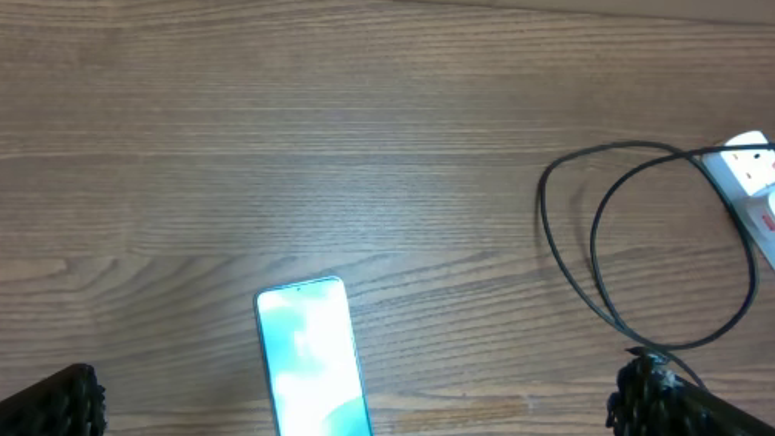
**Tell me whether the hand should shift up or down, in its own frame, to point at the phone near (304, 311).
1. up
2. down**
2

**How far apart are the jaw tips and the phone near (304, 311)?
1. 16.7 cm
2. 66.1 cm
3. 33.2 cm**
3

